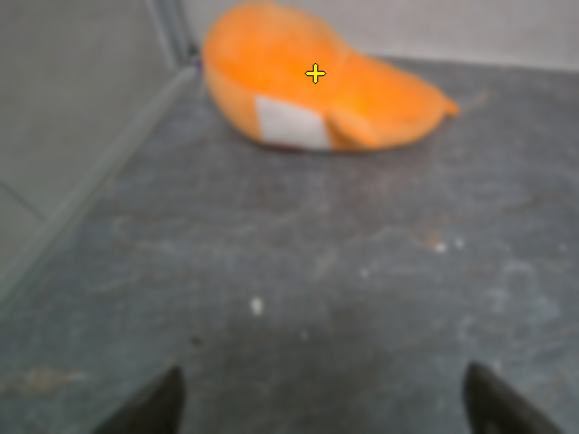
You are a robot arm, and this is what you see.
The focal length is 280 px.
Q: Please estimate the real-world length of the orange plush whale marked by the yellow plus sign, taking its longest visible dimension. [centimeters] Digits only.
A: 16.4
